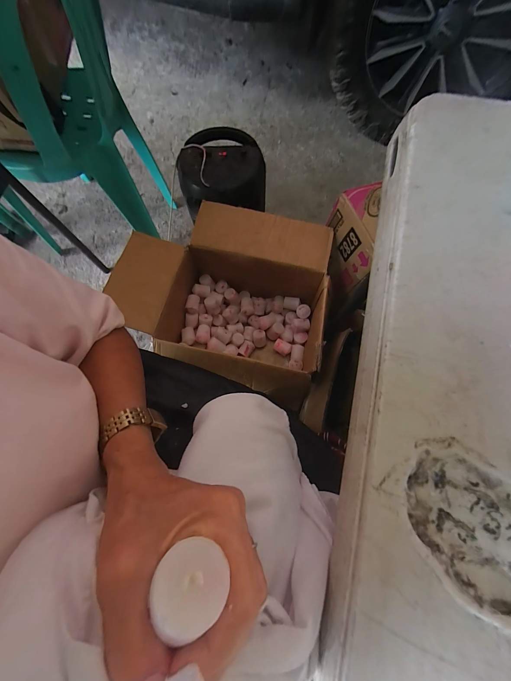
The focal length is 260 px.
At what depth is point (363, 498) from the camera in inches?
6.75

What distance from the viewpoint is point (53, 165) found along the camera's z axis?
67.2cm

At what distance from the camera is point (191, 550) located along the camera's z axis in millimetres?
125

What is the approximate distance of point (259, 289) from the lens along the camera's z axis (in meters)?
0.776

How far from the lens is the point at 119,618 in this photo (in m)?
0.114

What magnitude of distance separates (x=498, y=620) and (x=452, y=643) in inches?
1.13

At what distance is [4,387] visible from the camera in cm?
14.4

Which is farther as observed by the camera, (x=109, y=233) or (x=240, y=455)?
(x=109, y=233)

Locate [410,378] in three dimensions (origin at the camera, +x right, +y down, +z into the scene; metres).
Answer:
(0.109, 0.027, 0.186)

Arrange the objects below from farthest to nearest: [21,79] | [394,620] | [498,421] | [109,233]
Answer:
[109,233]
[21,79]
[498,421]
[394,620]

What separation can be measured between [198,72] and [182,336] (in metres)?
1.616

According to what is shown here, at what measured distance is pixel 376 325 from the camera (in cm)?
21.3

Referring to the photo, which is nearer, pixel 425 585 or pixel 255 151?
pixel 425 585

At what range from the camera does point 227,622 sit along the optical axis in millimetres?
116

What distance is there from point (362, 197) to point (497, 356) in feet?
1.799

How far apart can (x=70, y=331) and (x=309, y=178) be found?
49.87 inches

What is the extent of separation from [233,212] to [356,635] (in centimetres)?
75.9

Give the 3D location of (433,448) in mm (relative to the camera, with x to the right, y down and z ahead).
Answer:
(116, 71, 172)

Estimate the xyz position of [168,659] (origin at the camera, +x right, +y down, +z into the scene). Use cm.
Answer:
(-3.9, 14.2, 11.8)

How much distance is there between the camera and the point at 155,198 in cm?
120.1

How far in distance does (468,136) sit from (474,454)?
27.8 centimetres

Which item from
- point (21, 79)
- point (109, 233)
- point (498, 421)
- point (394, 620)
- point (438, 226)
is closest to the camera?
point (394, 620)
